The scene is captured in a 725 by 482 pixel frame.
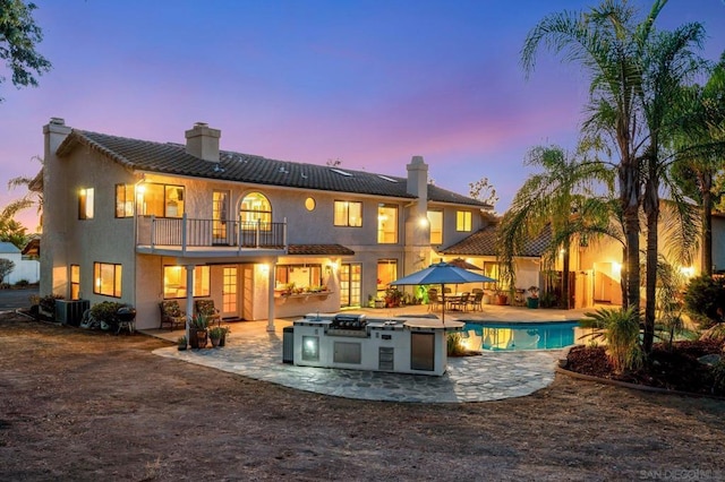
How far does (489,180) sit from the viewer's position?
58.1m

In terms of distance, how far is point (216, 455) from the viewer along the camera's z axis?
21.6 ft

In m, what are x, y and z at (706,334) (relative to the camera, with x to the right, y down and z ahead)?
(9.28, 2.52, 13.80)

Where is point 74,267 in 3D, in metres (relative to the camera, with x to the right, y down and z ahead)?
(-11.64, 1.08, 20.64)

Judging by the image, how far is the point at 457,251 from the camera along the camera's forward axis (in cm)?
2686

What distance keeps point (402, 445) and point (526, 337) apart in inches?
477

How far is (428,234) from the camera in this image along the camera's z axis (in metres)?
26.1

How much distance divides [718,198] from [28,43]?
25607 mm

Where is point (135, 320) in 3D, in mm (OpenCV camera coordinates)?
(-7569, 2662, 17031)

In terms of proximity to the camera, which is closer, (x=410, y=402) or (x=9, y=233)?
(x=410, y=402)

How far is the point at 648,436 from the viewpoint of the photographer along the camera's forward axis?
7.56 m

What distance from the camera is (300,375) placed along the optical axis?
11469mm

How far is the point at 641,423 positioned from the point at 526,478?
3399 millimetres

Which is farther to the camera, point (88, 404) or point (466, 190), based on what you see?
point (466, 190)

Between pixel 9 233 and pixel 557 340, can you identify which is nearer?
pixel 557 340

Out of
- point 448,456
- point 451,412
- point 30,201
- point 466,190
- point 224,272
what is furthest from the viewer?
point 466,190

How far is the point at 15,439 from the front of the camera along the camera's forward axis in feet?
23.1

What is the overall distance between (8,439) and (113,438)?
138 cm

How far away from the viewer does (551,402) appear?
951 cm

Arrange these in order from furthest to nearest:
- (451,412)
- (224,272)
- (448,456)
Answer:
(224,272), (451,412), (448,456)

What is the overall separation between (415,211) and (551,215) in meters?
13.5

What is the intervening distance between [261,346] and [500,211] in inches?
1710

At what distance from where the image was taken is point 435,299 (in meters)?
23.8
